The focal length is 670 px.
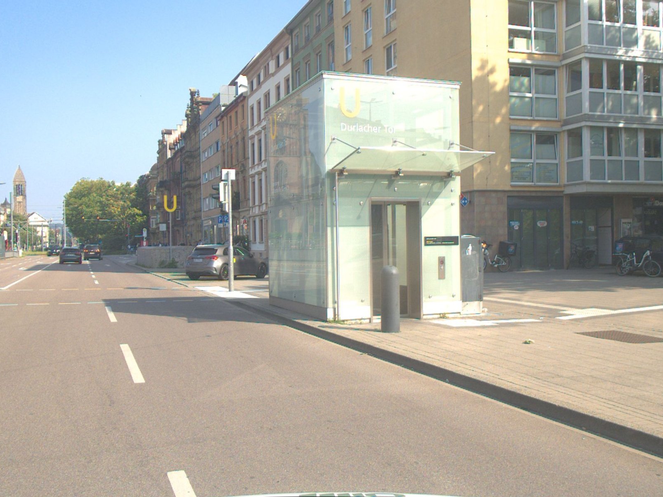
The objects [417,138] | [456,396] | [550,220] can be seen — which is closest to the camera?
[456,396]

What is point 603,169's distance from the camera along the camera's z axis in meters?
28.5

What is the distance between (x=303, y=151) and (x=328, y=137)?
1228 millimetres

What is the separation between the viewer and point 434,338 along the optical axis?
34.4ft

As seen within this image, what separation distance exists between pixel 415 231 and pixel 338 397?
6.28 m

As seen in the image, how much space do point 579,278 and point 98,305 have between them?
643 inches

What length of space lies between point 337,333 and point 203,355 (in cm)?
237

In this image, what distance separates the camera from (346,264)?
39.2 feet

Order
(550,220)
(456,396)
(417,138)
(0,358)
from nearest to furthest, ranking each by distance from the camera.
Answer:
(456,396) → (0,358) → (417,138) → (550,220)

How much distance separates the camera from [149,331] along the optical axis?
40.0 feet

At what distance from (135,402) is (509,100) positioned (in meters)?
24.8

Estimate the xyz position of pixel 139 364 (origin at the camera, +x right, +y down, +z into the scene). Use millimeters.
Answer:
(-2565, 1471, 8873)

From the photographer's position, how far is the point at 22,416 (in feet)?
20.5

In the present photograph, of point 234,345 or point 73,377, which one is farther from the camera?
point 234,345

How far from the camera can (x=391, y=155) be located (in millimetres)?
10863

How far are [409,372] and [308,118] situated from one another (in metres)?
5.86

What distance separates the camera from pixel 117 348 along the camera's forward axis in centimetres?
1027

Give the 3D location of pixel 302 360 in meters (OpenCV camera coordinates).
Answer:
(-0.40, 1.46, 9.12)

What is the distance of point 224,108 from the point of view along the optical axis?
76.2 meters

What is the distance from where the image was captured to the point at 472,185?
2791cm

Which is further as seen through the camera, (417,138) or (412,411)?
(417,138)

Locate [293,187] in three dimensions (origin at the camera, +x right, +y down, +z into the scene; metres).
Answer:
(-0.75, -1.16, 13.31)

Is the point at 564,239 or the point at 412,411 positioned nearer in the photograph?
the point at 412,411
